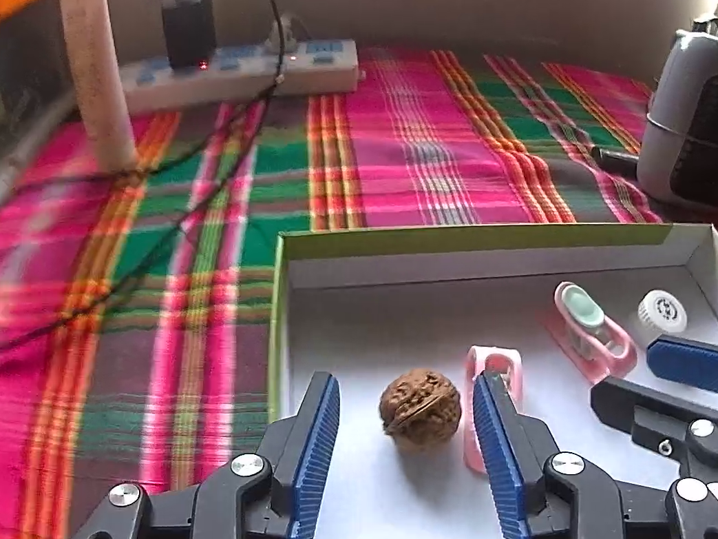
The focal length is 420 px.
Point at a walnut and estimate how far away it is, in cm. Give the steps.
Location: (418, 404)
Edge pixels: (381, 418), (459, 398)
Size in pixels = √((459 - 381)² + (418 - 398)²) = 81 px
Physical size ≈ 2.8 cm
Distance = focal length × physical size / size in pixels = 420 × 2.8 / 81 = 14.5 cm
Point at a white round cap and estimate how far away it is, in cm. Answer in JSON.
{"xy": [659, 315], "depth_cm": 17.7}
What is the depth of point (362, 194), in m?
0.24
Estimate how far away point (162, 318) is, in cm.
17.6
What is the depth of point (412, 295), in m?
0.20
